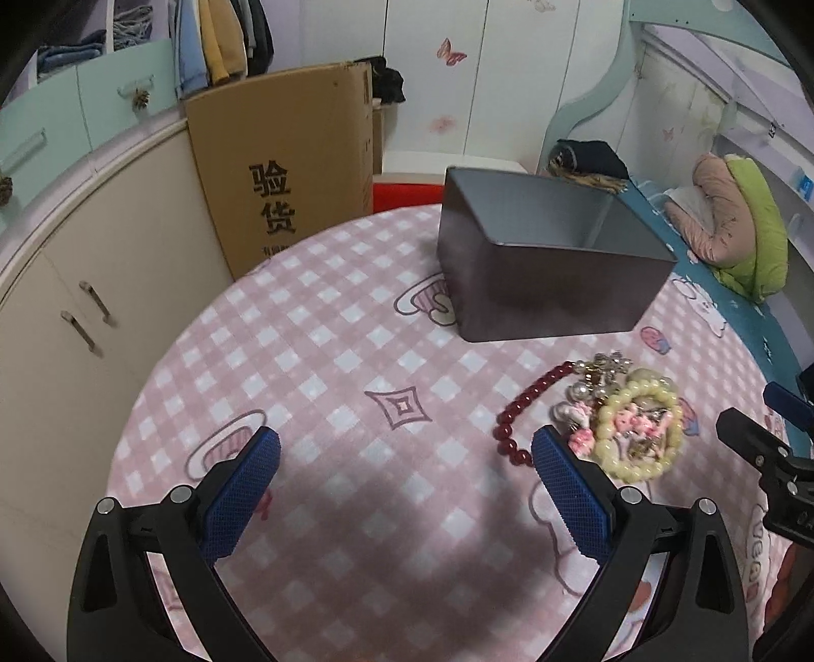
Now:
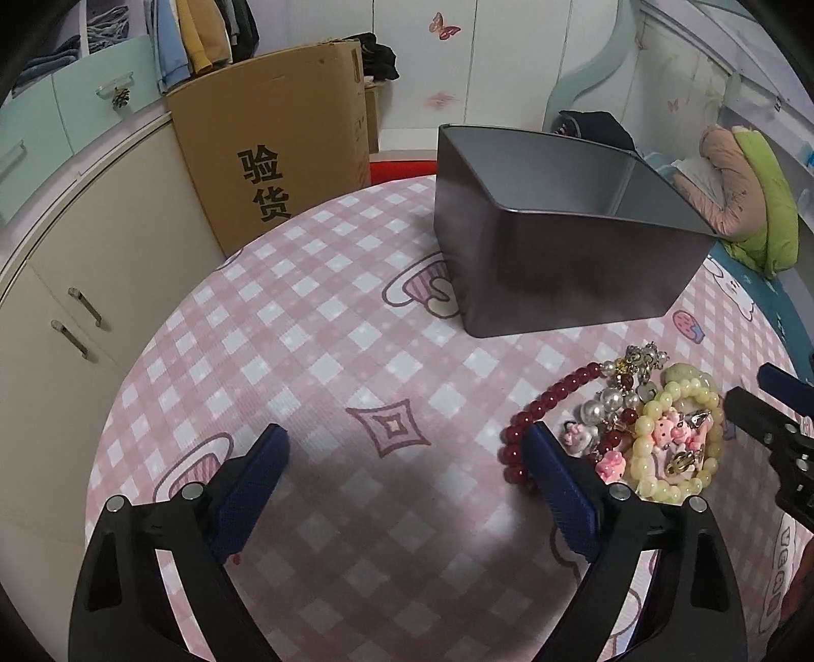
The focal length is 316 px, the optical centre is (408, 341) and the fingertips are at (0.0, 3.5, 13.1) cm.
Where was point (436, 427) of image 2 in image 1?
[436, 408]
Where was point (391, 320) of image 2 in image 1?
[402, 325]
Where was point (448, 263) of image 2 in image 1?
[448, 282]
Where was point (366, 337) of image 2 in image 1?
[381, 337]
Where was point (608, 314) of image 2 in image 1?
[581, 328]
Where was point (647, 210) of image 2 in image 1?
[619, 242]
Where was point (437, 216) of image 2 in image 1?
[440, 242]
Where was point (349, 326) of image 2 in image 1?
[368, 328]
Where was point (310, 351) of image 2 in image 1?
[335, 347]
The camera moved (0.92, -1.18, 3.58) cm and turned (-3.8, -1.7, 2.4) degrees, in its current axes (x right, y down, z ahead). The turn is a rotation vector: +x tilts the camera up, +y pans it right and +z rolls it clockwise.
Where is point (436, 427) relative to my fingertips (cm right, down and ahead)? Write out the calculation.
Match in image 1: (436, 408)
Lens distortion: small
Corrected for the turn = (436, 408) rotated by (3.8, 1.7, -2.4) degrees = (447, 385)
Parallax in y = 385 - 427 = -42 px
Pixels from centre = 385 - 341 = 44 px
Depth = (focal length * move down - pixels from centre * move ahead) / parallax = (316 * (-1.18) - 44 * 3.58) / (-42) = (-372.88 - 157.52) / (-42) = -530.4 / (-42) = 12.6 cm
Right of the camera = (x - centre x) * depth / focal length = (436 - 408) * 12.6 / 316 = 1.1 cm
Down from the camera = (y - centre y) * depth / focal length = (427 - 341) * 12.6 / 316 = 3.4 cm
Offset = (right, down, depth) - fingertips = (1.1, 3.4, 12.6) - (0.0, 3.5, 13.1) = (1.1, -0.1, -0.5) cm
Would the fingertips close on that exact spot? yes
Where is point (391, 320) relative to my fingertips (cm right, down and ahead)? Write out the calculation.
Match in image 1: (402, 325)
Lens distortion: small
Corrected for the turn = (402, 325) rotated by (3.8, 1.7, -2.4) degrees = (410, 304)
Parallax in x = 410 - 391 = 19 px
Pixels from centre = 410 - 408 = 2 px
Depth = (focal length * move right - pixels from centre * move ahead) / parallax = (316 * 0.92 - 2 * 3.58) / 19 = (290.72 - 7.16) / 19 = 283.56 / 19 = 14.9 cm
Right of the camera = (x - centre x) * depth / focal length = (391 - 408) * 14.9 / 316 = -0.8 cm
Down from the camera = (y - centre y) * depth / focal length = (320 - 341) * 14.9 / 316 = -1.0 cm
Offset = (right, down, depth) - fingertips = (-0.8, -1.0, 14.9) - (0.0, 3.5, 13.1) = (-0.8, -4.5, 1.8) cm
Would the fingertips close on that exact spot? no
